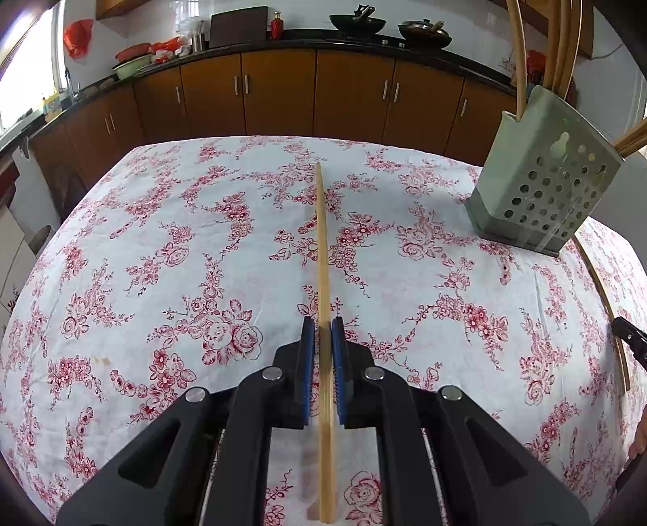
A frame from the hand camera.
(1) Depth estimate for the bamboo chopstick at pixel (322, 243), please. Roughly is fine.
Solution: Approx. 0.16 metres
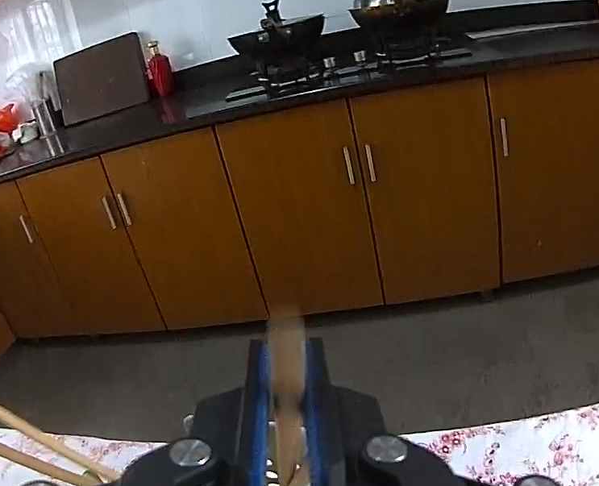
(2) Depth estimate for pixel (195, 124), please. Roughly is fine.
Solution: Approx. 1.33 metres
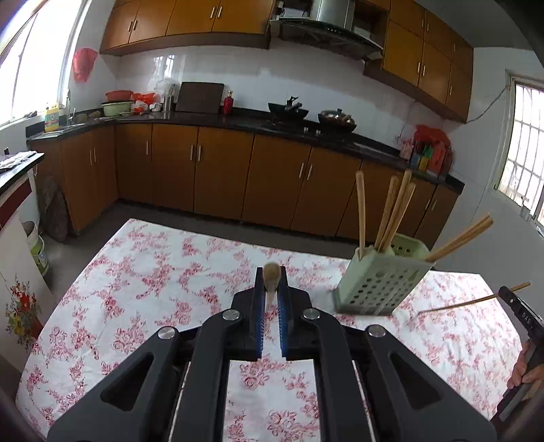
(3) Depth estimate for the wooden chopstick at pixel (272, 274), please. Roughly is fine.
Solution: Approx. 0.11 metres
